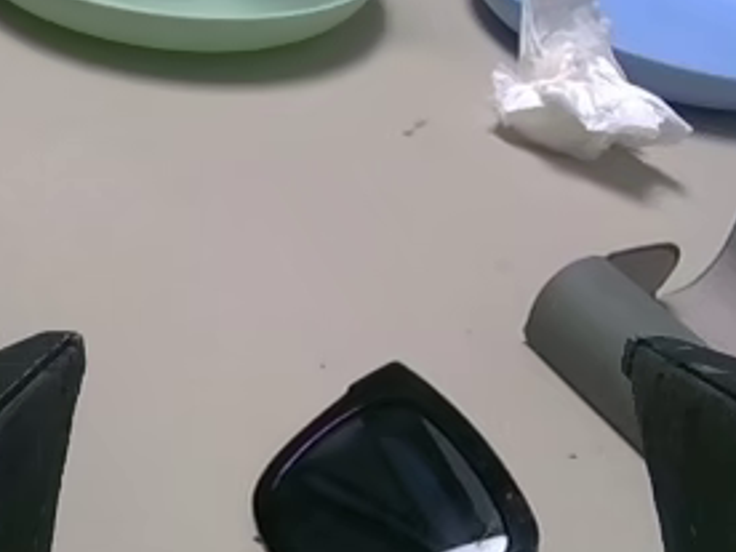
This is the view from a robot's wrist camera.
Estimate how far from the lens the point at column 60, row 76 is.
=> Maybe 358 mm.
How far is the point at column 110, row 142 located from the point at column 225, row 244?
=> My estimate is 61 mm.
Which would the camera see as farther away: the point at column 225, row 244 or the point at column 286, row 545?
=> That's the point at column 225, row 244.
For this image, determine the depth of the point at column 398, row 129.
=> Looks like 384 mm.
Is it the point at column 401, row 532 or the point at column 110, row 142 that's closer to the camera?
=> The point at column 401, row 532 is nearer the lens.
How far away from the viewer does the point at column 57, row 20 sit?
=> The depth is 382 mm.
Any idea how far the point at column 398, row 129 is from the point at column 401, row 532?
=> About 197 mm apart.
